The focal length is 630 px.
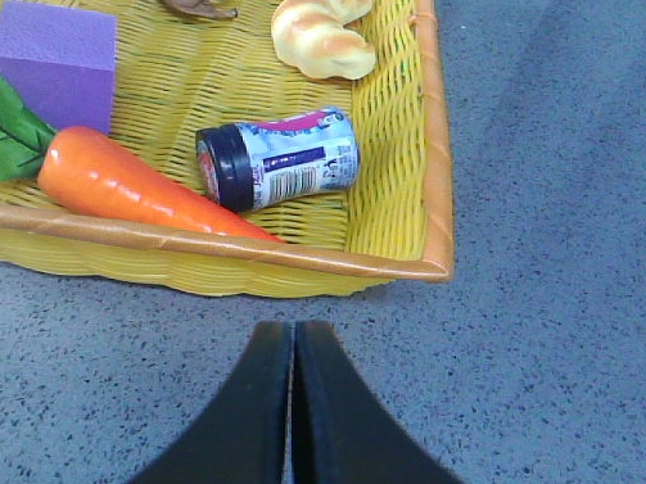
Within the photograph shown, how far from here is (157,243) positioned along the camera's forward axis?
0.786 feet

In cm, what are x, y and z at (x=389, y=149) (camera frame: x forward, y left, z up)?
(35.1, -3.7, 5.1)

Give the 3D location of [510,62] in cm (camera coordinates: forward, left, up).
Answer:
(51.6, -15.1, 14.5)

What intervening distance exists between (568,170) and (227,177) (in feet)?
0.803

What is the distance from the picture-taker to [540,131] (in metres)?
0.460

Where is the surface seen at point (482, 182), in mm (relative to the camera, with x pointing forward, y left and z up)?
(413, -102, 38)

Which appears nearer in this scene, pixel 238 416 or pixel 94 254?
pixel 238 416

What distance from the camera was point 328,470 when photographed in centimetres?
6.9

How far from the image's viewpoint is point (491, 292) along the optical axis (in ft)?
1.163

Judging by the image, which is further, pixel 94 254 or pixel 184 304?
pixel 184 304

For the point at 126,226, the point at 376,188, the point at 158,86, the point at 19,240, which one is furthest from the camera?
the point at 158,86

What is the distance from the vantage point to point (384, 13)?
46.5cm

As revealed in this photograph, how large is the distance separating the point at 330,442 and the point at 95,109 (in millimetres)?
307

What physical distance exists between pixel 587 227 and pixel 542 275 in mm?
57

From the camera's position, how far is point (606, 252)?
1.274ft

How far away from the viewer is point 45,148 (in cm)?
31.7

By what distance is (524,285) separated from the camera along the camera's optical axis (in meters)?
0.362

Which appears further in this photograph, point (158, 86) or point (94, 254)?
point (158, 86)

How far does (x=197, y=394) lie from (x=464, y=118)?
11.00 inches

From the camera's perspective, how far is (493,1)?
1.904ft

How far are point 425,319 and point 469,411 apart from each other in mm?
52

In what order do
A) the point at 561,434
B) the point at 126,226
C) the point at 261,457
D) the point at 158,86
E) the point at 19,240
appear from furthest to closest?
the point at 158,86 > the point at 561,434 > the point at 19,240 > the point at 126,226 > the point at 261,457

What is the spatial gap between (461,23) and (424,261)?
13.90 inches
